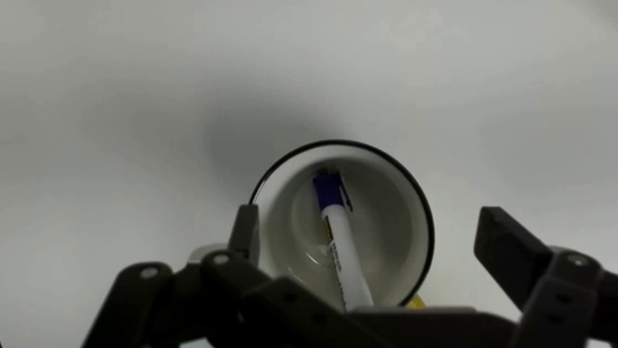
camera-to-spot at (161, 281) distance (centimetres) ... 10.4
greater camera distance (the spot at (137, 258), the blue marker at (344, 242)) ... spot at (137, 258)
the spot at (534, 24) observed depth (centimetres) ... 26.9
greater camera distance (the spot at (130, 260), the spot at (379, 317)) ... spot at (130, 260)
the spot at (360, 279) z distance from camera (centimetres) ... 20.5
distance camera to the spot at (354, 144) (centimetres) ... 20.4
